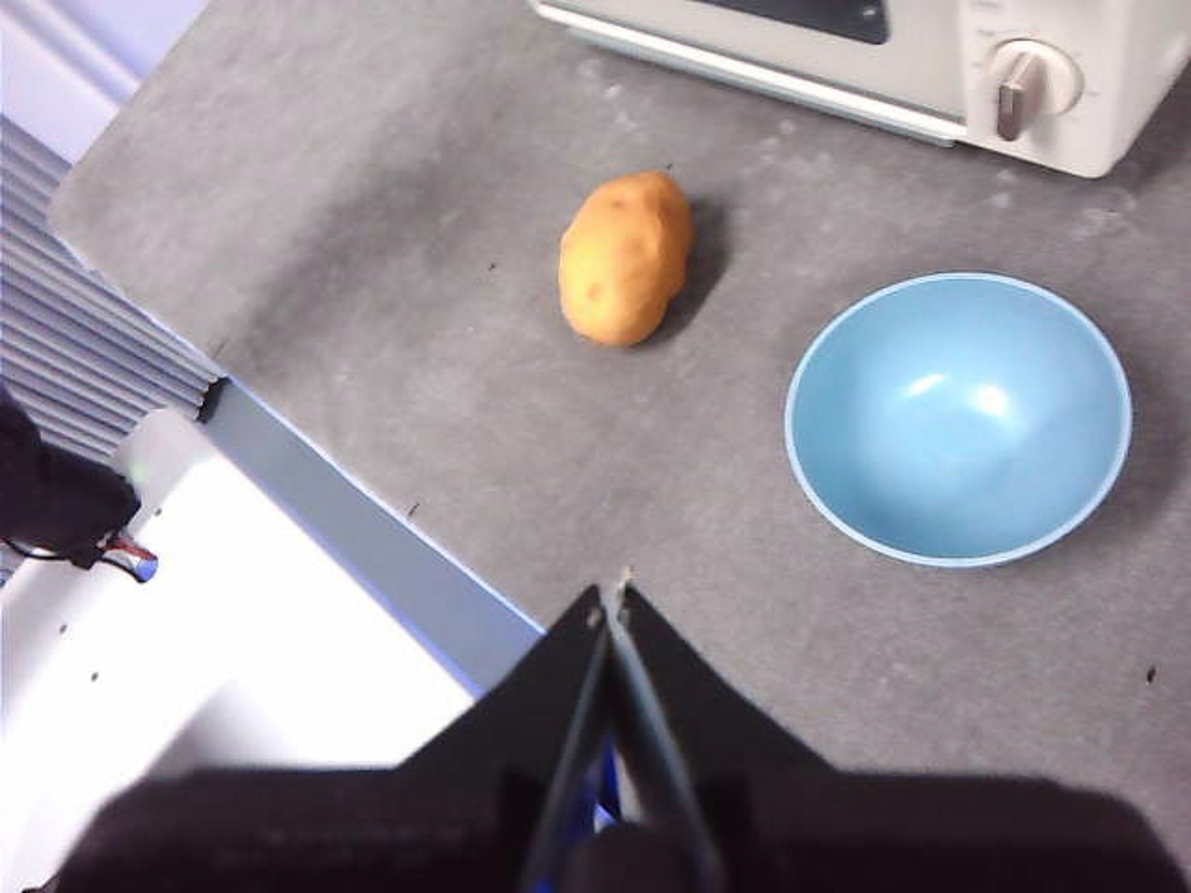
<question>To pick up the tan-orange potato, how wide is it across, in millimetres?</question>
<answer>Probably around 68 mm.</answer>
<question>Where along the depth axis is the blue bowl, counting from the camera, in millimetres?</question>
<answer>I'd say 371 mm.</answer>
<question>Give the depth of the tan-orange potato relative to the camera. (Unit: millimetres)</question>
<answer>417 mm or so.</answer>
